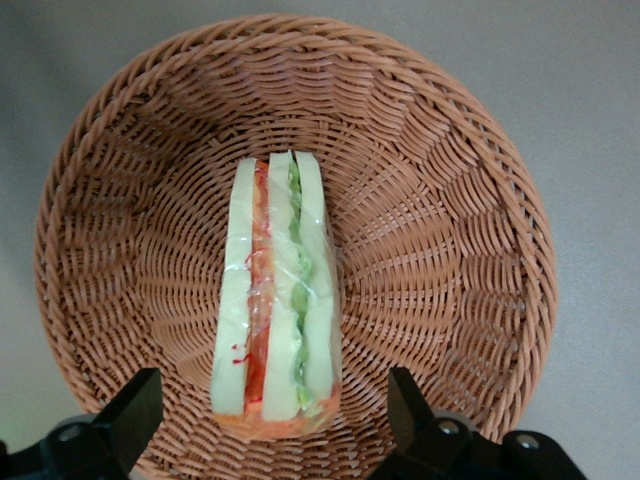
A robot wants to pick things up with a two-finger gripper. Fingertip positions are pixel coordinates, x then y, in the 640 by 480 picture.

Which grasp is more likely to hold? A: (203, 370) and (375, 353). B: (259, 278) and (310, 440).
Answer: A

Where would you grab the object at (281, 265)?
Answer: [[210, 350], [360, 350]]

